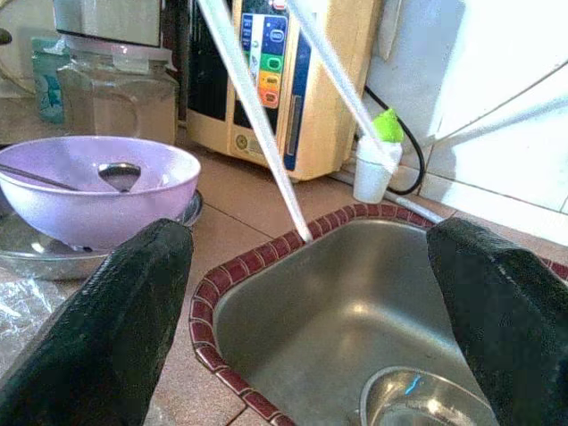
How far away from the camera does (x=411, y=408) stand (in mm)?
308

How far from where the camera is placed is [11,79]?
2.369ft

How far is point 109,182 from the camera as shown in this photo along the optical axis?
32.3 cm

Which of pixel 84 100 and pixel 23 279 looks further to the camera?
pixel 84 100

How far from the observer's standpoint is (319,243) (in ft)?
1.265

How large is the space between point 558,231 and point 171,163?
0.453 metres

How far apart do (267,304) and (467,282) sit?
10.45 inches

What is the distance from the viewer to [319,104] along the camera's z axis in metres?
0.410

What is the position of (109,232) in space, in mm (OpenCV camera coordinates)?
(-123, 14, 252)

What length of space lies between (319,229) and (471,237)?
304mm

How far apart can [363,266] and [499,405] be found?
38.5 centimetres

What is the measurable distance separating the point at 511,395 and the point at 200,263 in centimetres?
24.5

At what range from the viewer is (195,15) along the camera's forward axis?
0.474 meters

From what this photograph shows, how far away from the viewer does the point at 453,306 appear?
0.088m

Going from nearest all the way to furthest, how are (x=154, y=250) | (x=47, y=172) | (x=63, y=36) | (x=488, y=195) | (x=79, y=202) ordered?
(x=154, y=250) → (x=79, y=202) → (x=47, y=172) → (x=63, y=36) → (x=488, y=195)

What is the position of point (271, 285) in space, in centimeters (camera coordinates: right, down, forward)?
(-1.1, 6.6, 33.1)

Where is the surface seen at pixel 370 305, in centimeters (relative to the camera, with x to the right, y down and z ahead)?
(11.1, 12.0, 46.5)

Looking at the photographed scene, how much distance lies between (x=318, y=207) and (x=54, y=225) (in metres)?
0.273

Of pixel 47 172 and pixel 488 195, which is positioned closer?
pixel 47 172

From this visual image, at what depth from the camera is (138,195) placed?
239 mm

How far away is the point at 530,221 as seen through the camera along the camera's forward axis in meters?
0.445

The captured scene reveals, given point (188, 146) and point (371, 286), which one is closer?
point (371, 286)

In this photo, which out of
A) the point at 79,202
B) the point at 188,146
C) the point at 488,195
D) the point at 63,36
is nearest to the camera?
the point at 79,202
